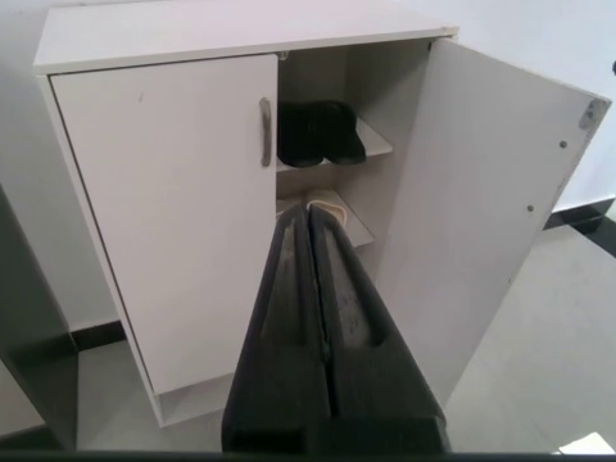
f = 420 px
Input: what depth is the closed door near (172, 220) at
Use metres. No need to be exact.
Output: About 0.41 m
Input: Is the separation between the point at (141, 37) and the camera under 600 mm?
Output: Yes
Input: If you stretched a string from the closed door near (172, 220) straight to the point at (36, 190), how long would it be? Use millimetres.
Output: About 245 mm
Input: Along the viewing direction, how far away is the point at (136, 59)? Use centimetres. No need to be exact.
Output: About 31 cm
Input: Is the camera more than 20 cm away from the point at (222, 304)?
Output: Yes
